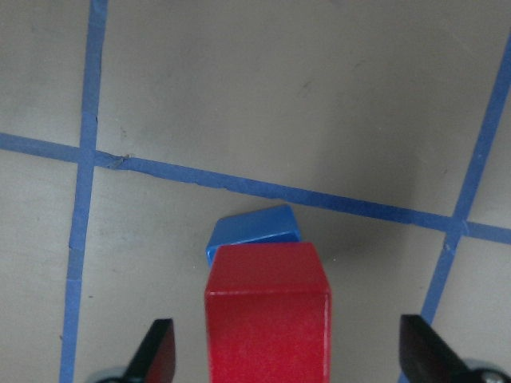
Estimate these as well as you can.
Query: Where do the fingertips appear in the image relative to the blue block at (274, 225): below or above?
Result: below
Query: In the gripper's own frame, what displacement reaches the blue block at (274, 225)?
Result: left 3 mm / up 34 mm / forward 46 mm
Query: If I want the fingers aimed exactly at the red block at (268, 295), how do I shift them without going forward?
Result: left 7 mm / up 19 mm
